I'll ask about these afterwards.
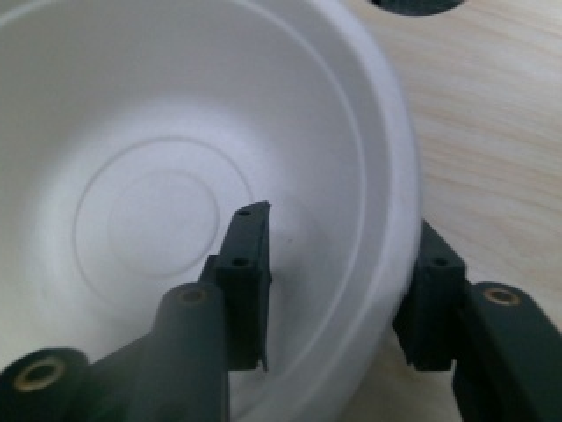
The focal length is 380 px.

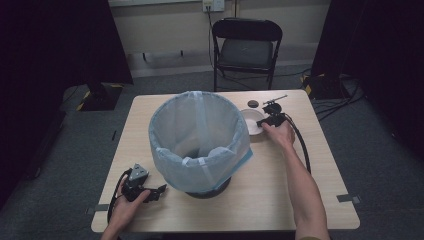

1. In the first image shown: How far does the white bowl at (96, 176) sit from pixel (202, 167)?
3.6 centimeters
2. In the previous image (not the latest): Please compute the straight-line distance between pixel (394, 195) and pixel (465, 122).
6.7 centimeters
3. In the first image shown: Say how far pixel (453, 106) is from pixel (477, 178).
2.6 centimeters
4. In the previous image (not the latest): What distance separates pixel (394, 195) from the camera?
7.4 centimeters
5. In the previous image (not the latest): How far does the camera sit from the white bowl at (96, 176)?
12.8 centimeters
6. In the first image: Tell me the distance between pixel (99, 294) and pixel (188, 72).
7.4 centimeters
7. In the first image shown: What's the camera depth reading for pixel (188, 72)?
12.3 centimeters
